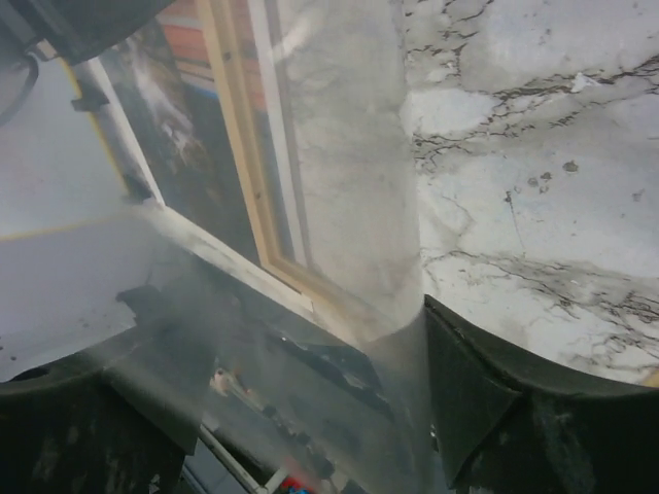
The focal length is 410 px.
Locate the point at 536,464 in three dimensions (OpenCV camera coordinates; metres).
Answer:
(0.034, 0.035, 0.066)

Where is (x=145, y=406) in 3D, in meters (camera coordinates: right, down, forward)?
(-0.045, 0.037, 0.096)

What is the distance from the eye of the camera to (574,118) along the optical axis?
0.169 m

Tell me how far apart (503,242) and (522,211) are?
0.085 ft

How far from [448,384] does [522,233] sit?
0.455ft

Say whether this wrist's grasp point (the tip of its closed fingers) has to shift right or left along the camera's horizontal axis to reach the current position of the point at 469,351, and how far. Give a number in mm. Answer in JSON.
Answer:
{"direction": "right", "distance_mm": 38}

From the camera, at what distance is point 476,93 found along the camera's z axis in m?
0.189

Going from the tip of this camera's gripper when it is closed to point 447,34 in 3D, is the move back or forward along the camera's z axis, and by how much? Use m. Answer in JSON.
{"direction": "forward", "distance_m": 0.032}

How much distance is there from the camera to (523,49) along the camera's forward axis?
0.542 ft

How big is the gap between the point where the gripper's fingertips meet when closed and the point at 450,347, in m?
0.056

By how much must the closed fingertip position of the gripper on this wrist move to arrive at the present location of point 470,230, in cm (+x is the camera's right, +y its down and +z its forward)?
(8.9, -3.1, 9.4)

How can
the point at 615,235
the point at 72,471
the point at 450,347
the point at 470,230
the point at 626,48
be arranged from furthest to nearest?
the point at 470,230 > the point at 615,235 > the point at 626,48 > the point at 450,347 > the point at 72,471

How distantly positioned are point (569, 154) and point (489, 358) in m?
0.135

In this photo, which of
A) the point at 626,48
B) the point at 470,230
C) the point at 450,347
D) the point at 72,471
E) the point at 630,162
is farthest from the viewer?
the point at 470,230

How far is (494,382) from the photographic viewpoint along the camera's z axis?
8.0cm

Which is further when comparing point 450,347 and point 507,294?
point 507,294

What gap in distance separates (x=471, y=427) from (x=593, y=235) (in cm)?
14.6

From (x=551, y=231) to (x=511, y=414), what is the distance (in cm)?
16.2

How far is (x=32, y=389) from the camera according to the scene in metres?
0.063

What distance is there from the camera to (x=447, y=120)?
0.684 feet

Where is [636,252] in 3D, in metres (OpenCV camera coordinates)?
(0.141, 0.001, 0.185)

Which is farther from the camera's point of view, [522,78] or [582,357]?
[582,357]

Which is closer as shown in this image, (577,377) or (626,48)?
(577,377)

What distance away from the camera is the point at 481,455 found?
87mm

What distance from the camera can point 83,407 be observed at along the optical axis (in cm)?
7.2

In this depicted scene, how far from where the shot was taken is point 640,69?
5.70 inches

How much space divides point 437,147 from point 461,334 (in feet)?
0.479
